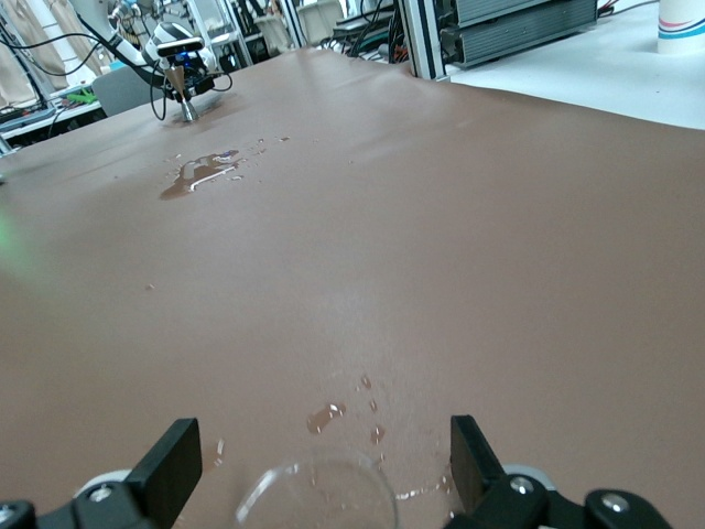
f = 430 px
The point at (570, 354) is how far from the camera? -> Roughly 8 inches
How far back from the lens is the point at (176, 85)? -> Roughly 40 inches
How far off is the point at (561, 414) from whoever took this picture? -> Roughly 7 inches
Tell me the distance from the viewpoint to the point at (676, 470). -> Roughly 6 inches
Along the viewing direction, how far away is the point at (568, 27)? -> Roughly 29 inches
